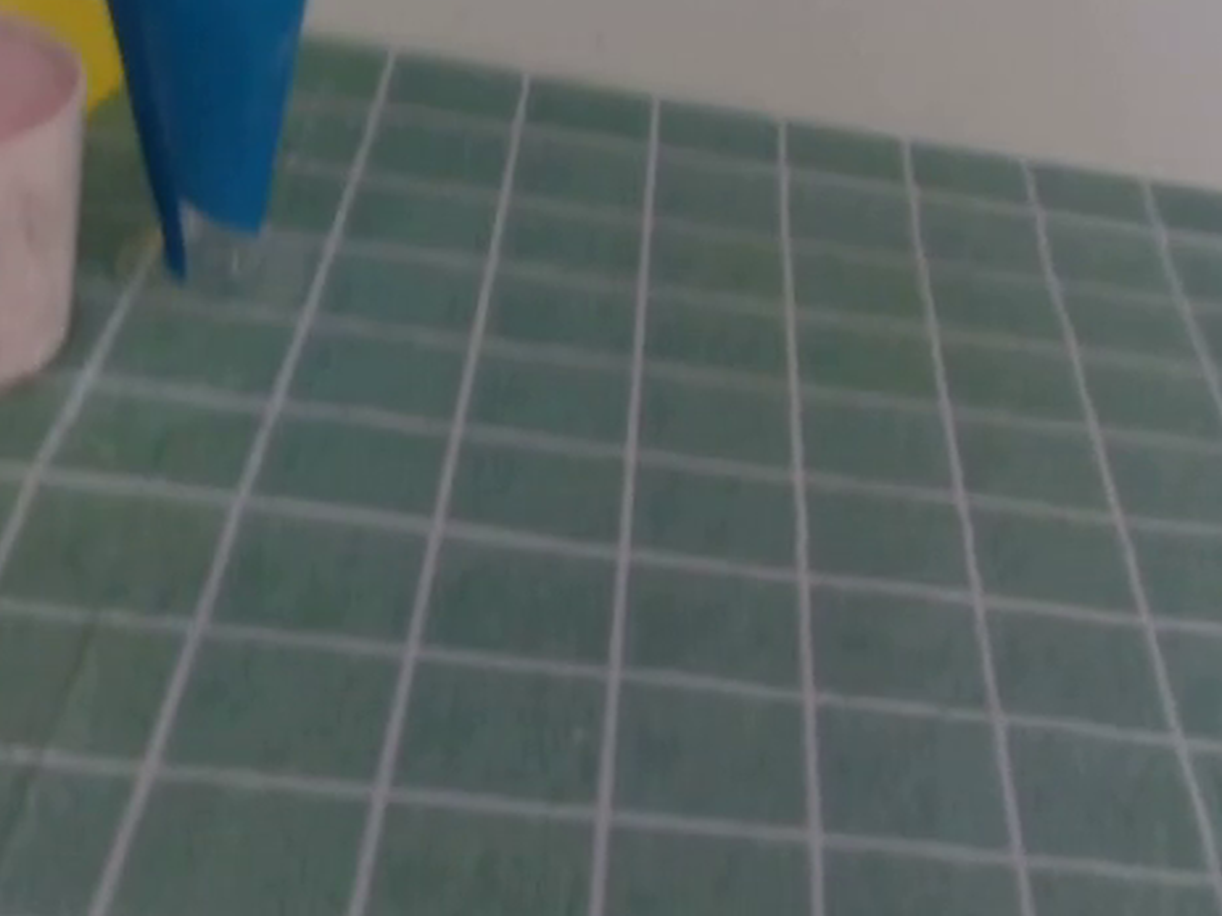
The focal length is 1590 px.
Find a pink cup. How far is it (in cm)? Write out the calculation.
Position in the image: (9, 223)
Edges: (19, 19), (19, 378)
Size in the image = 378 - 19 = 359 px
Real size ≈ 9.5 cm
Depth = focal length · real size / size in the image = 1590 · 9.5 / 359 = 42.1 cm
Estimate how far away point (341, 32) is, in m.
0.607
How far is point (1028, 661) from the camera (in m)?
0.428
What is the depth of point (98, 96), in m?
0.545
